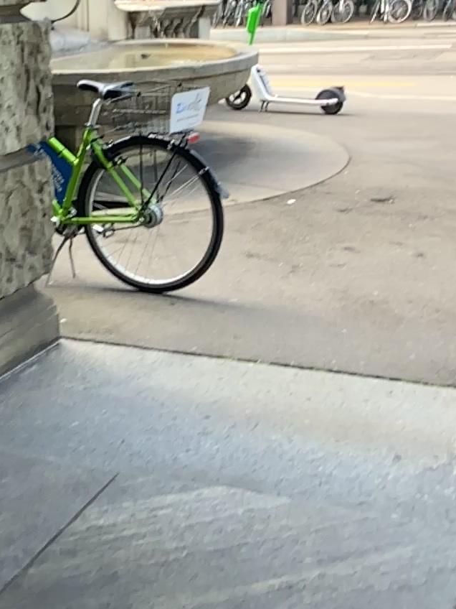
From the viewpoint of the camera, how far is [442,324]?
453 centimetres

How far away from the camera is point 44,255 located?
4153 mm

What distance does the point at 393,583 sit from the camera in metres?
2.71

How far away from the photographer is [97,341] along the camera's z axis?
4404 millimetres

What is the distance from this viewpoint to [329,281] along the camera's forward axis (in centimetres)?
502

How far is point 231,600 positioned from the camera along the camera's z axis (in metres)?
2.63

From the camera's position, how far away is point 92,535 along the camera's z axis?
9.51ft

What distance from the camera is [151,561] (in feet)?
9.12

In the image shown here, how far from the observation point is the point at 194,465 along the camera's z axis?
10.8 feet
